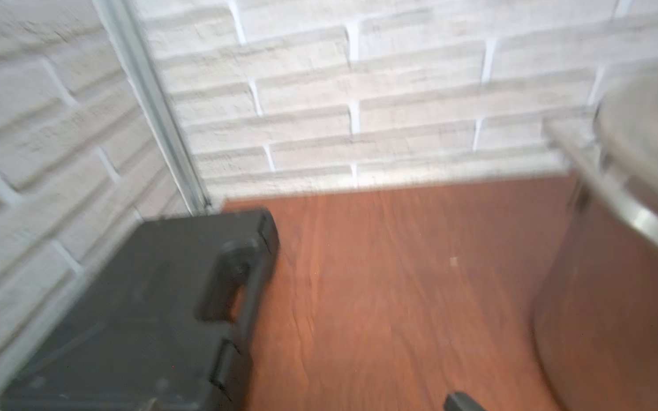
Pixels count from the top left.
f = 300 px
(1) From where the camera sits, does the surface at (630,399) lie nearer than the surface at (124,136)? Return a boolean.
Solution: true
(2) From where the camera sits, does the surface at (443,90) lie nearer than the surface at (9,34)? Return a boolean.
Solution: false
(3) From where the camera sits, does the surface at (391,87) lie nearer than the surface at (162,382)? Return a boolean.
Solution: false
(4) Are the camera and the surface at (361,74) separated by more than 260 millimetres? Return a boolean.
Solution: true
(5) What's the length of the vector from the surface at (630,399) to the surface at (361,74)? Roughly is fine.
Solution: approximately 404 millimetres
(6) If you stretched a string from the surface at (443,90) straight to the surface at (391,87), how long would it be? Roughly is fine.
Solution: approximately 72 millimetres
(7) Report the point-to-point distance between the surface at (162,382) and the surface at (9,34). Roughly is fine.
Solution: approximately 325 millimetres
